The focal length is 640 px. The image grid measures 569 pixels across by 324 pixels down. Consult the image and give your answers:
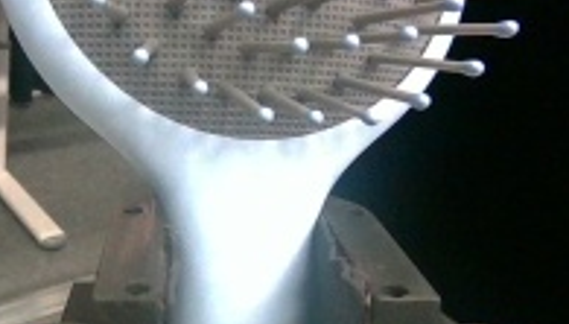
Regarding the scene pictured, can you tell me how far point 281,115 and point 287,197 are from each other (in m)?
0.01

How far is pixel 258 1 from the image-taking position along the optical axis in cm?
8.8

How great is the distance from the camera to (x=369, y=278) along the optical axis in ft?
0.27

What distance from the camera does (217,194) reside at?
89 mm

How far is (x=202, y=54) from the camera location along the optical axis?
0.09 metres

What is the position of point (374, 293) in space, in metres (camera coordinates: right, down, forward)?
(0.011, 0.016, 0.078)

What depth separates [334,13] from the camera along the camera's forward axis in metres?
0.09

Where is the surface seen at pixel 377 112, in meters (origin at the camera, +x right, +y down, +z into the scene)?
(0.013, -0.007, 0.093)

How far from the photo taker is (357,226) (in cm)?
9.7

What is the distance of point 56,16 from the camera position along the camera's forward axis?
0.08 meters

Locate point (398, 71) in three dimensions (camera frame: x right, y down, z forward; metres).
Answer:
(0.015, -0.012, 0.094)

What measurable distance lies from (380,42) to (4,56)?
1630 mm

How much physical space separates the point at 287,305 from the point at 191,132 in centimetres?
2.9

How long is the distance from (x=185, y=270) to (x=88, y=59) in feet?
0.11

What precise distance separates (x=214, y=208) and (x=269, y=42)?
0.02m

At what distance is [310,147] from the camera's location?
0.09 metres

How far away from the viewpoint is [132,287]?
77mm

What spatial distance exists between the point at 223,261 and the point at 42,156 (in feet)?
6.36
